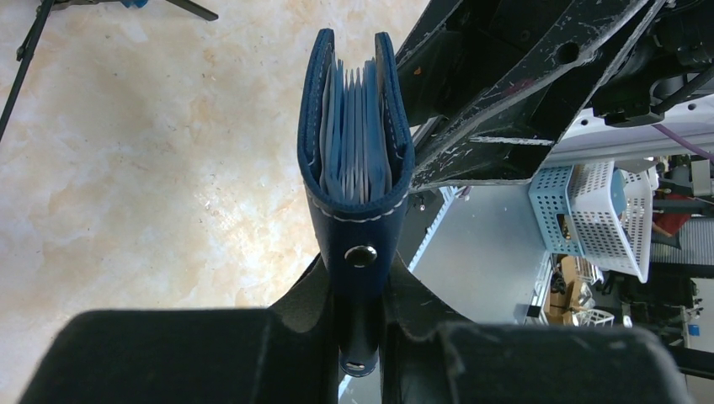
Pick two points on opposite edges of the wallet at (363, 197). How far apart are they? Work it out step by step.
Real size: about 2.0 cm
Edge pixels: (309, 209), (408, 188)
Size in pixels = sqrt((408 - 309)^2 + (209 - 188)^2) = 101 px
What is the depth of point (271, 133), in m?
0.35
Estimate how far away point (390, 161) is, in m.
0.08
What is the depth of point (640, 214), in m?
0.92
